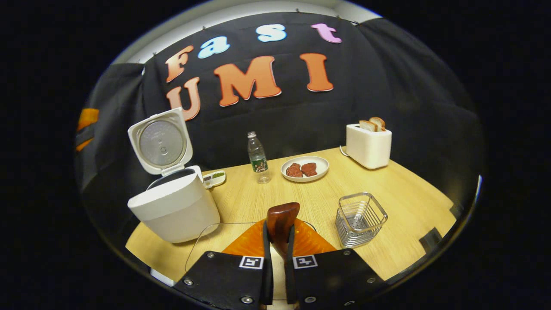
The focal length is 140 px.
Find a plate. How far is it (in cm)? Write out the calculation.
Position in the image: (322, 164)
Edges: (280, 168), (327, 168)
Size in the image = 327 - 280 = 47 px
Real size ≈ 20.7 cm
Depth = focal length · real size / size in the image = 140 · 20.7 / 47 = 61.7 cm
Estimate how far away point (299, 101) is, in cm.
70.6
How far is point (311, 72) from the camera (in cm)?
63.1
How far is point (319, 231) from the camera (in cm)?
26.1
